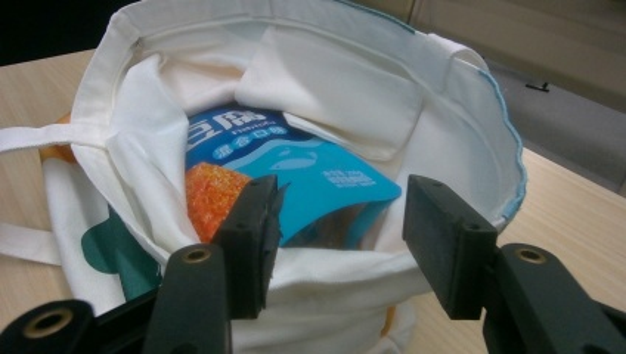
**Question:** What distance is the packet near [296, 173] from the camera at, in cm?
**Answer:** 20 cm

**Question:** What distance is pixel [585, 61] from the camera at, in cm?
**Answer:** 134 cm

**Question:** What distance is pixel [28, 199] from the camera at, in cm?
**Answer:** 29 cm

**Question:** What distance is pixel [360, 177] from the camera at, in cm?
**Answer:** 21 cm

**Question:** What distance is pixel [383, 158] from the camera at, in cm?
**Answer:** 26 cm

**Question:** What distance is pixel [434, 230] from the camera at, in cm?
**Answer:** 8 cm

